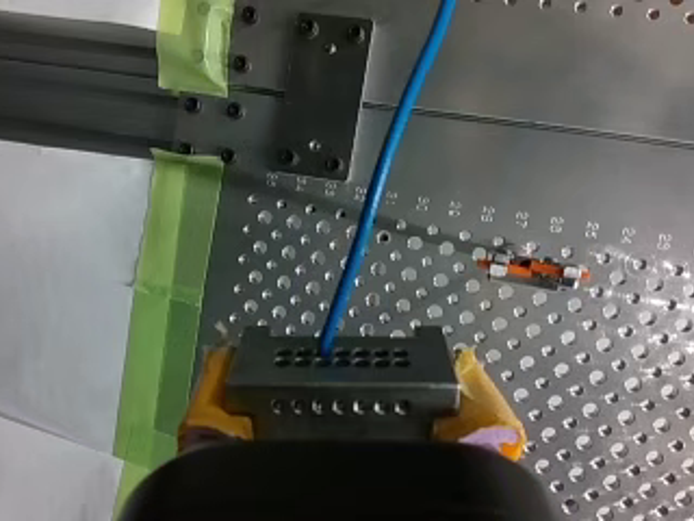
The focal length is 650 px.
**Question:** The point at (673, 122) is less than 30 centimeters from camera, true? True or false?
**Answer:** False

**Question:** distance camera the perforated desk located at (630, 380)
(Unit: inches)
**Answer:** Estimated at 15.3 inches.

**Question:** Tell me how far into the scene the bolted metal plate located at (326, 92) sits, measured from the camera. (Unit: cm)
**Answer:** That's 41.4 centimeters.

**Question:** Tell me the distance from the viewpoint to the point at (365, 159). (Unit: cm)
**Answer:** The point at (365, 159) sits about 41.4 centimeters away.

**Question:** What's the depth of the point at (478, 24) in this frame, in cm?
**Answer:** The depth is 39.9 centimeters.

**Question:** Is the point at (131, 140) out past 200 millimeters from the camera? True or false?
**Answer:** True

